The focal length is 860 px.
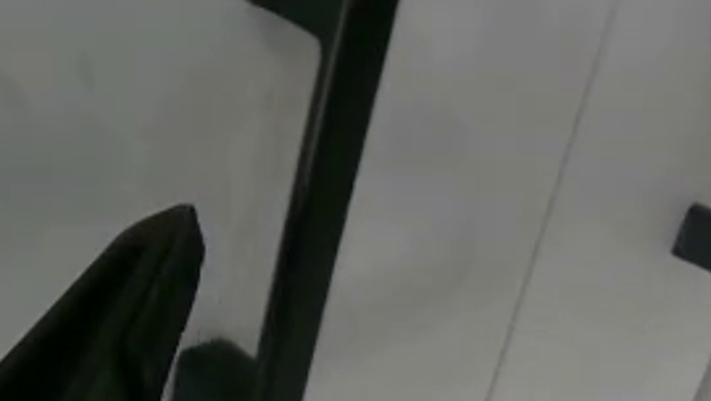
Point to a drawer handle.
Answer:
(304, 167)

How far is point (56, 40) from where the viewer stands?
112 mm

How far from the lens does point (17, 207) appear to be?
11.8cm

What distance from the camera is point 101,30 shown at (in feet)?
0.38

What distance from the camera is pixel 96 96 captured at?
0.386 feet
